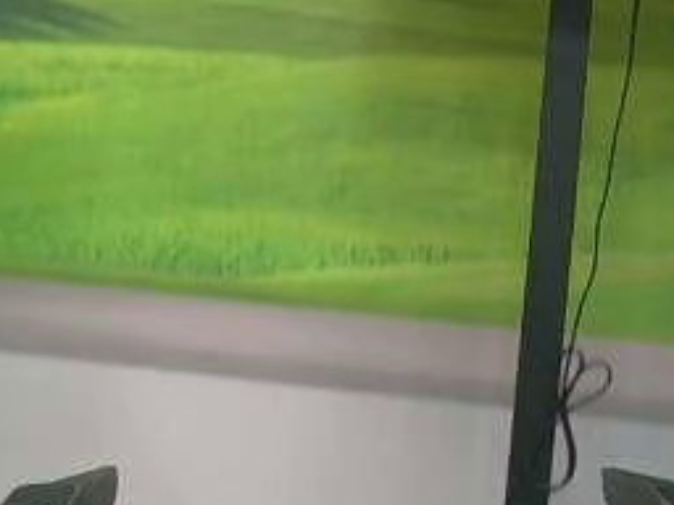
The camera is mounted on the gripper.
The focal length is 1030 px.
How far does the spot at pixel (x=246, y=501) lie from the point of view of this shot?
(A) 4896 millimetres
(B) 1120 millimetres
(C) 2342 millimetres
(B) 1120 millimetres
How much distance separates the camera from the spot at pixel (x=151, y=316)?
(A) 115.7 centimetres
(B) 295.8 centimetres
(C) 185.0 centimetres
(A) 115.7 centimetres
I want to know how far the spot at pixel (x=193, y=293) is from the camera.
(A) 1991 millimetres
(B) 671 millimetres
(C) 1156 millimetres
(C) 1156 millimetres
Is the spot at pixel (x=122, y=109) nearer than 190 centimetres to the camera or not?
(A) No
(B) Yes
(B) Yes
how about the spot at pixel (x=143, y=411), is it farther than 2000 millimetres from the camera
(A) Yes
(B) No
(B) No
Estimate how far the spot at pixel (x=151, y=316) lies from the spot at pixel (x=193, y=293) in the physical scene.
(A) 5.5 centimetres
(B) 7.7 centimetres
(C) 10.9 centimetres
(A) 5.5 centimetres
